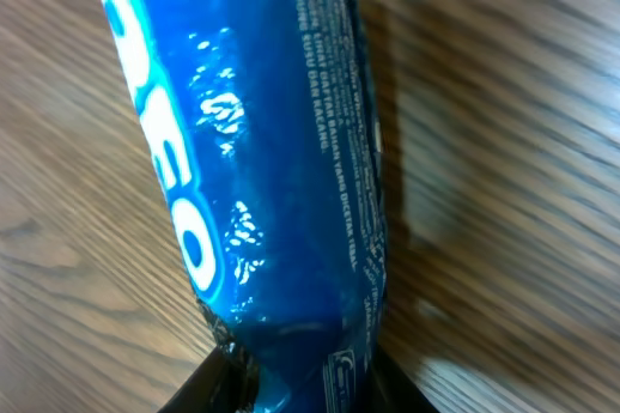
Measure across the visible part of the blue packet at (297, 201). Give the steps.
True size ~ 3.9 cm
Edges: (174, 223), (379, 188)
Size in pixels = sqrt((379 - 174)**2 + (223 - 188)**2) = 208 px
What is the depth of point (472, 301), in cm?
9.1
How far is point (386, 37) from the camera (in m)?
0.084
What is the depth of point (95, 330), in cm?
15.5
